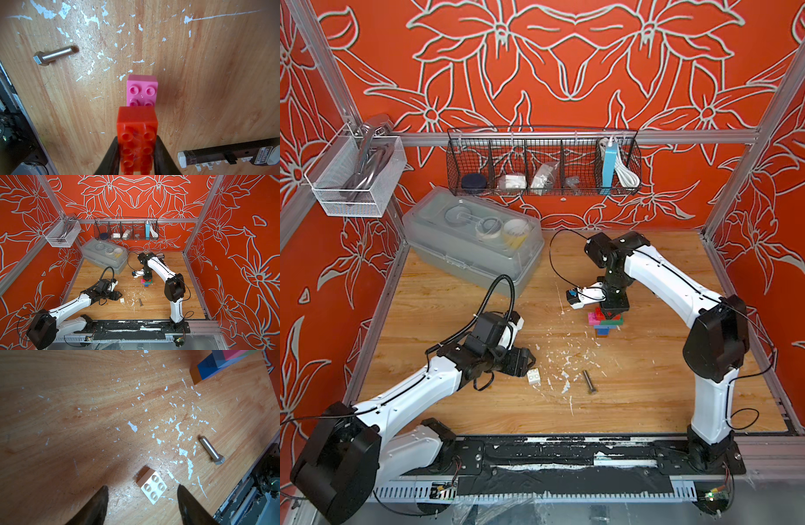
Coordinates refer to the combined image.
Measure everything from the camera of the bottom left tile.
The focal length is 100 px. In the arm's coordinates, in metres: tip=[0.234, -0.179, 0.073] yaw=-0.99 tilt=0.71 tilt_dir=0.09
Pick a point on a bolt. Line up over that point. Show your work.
Bolt: pixel (211, 450)
Where the gripper would land: (127, 475)
Error right in the image: about 0.176 m
Error up in the image: about 0.035 m
Image right, in the arm's axes = (cos(yaw), sin(yaw)) = (cos(-0.99), sin(-0.99)) = (0.549, -0.836)
Image up, in the arm's axes = (-sin(yaw), cos(yaw)) = (0.836, 0.549)
Move = error right * image right + error up * image up = 0.176 * (0.549, -0.836) + 0.035 * (0.836, 0.549) = (0.126, -0.128) m
Goal = tip + move = (0.234, -0.179) + (0.126, -0.128) = (0.360, -0.307) m
Length of the move = sqrt(0.126^2 + (-0.128)^2) = 0.180 m
Already lined up (within 0.02 m)? 0.180 >= 0.02, so no
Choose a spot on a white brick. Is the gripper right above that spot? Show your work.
White brick: pixel (152, 488)
Where the gripper would land: (127, 475)
Error right in the image: about 0.033 m
Error up in the image: about -0.016 m
Image right, in the arm's axes = (cos(yaw), sin(yaw)) = (cos(-0.99), sin(-0.99)) = (0.549, -0.836)
Image up, in the arm's axes = (-sin(yaw), cos(yaw)) = (0.836, 0.549)
Move = error right * image right + error up * image up = 0.033 * (0.549, -0.836) + (-0.016) * (0.836, 0.549) = (0.005, -0.036) m
Goal = tip + move = (0.234, -0.179) + (0.005, -0.036) = (0.239, -0.215) m
Length of the move = sqrt(0.005^2 + (-0.036)^2) = 0.036 m
Lined up (within 0.02 m)? 0.036 >= 0.02, so no
